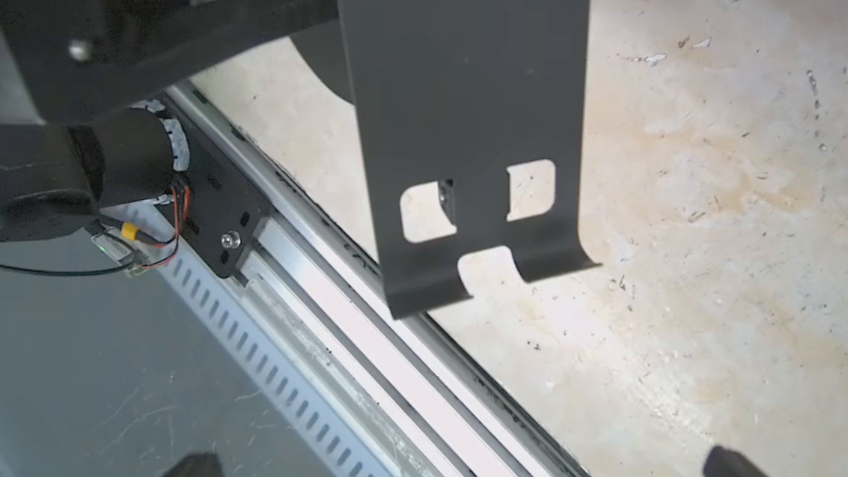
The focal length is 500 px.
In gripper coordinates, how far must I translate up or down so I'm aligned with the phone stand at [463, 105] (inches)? up 2.0 in
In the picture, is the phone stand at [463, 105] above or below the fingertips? above
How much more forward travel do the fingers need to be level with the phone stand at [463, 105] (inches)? approx. 1.8 in
